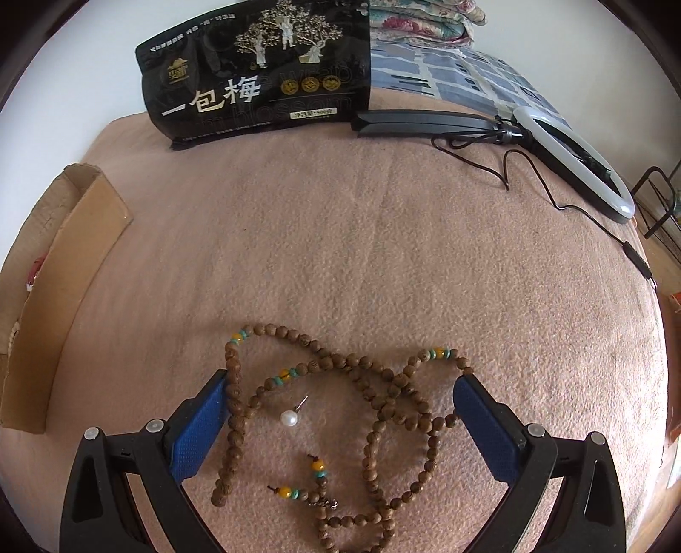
The distance from the camera to point [341, 291] is 150mm.
Looking through the camera, point [511, 329] is about 139mm away.
Point [158, 159] lies at a distance from point [370, 208] of about 261mm.
Ranking point [432, 417] and point [158, 159] by depth, the farther comes out as point [158, 159].
The distance between the camera and point [526, 406] comes out to 118mm.
